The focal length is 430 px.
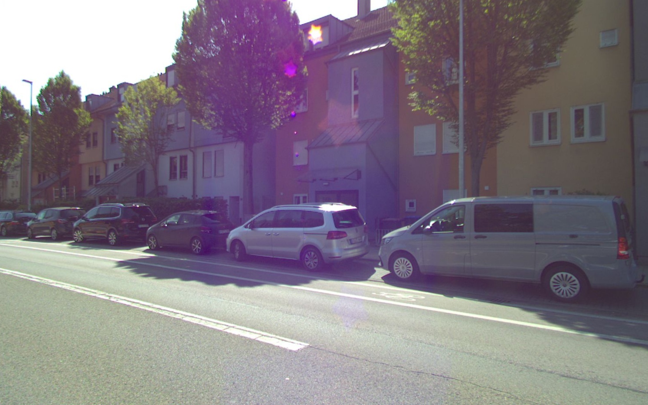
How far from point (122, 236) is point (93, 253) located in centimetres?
227

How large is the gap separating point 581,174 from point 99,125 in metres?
32.4

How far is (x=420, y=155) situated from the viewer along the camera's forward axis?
18.5 meters

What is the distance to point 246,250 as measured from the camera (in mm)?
12906

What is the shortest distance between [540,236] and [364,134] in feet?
33.4

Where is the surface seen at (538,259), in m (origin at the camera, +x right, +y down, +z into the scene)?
(4.00, 1.03, 8.42)

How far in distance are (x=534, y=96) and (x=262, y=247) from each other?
11154mm

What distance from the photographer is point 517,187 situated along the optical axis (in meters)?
16.3

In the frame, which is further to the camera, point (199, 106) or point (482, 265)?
point (199, 106)

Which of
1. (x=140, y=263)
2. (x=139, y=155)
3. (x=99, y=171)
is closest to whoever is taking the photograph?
(x=140, y=263)

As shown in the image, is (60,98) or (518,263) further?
(60,98)

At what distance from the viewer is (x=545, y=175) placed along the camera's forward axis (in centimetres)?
1580

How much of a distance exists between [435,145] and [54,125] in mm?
25443

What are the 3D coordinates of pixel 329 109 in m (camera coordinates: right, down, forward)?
(0.26, -4.48, 21.31)

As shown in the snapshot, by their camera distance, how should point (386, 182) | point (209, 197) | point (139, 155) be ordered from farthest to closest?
1. point (139, 155)
2. point (209, 197)
3. point (386, 182)

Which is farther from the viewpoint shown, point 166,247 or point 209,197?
point 209,197

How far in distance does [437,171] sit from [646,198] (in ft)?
22.8

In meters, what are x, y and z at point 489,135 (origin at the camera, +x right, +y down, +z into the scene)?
(5.41, -2.17, 14.58)

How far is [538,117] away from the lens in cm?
1604

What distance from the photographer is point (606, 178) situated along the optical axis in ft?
48.5

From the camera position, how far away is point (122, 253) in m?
15.3

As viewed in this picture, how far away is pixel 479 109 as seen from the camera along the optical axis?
14408mm

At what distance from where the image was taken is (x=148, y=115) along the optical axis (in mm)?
24729
